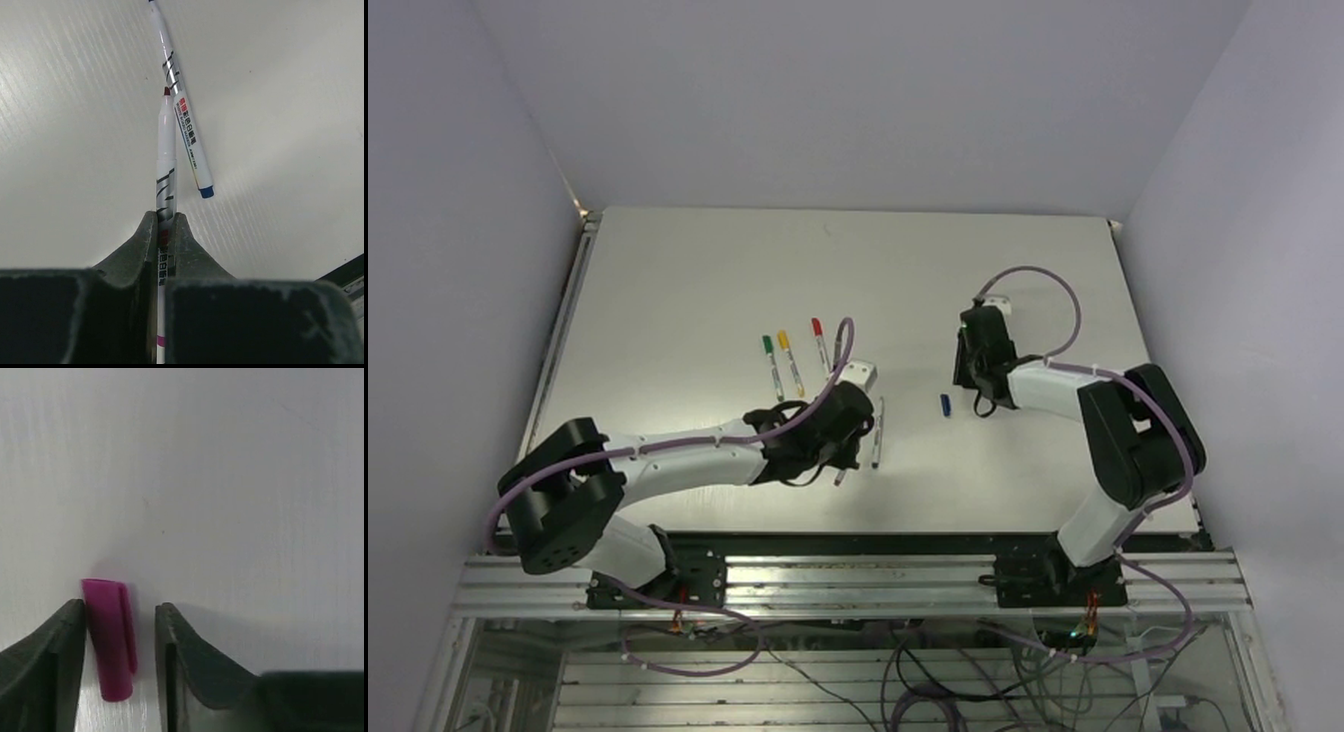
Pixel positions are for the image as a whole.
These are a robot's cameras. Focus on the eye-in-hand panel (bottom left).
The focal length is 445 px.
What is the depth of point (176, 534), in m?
0.149
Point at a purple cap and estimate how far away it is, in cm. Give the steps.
Position in the image: (109, 644)
Edge pixels: (103, 580), (124, 700)
Apparent span = √((124 − 103)² + (700 − 580)²) = 122 px
True span ≈ 4.2 cm
Distance from the camera = focal length × true span ÷ apparent span = 445 × 4.2 ÷ 122 = 15.3 cm
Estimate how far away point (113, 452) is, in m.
0.146
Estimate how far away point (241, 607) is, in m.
0.151
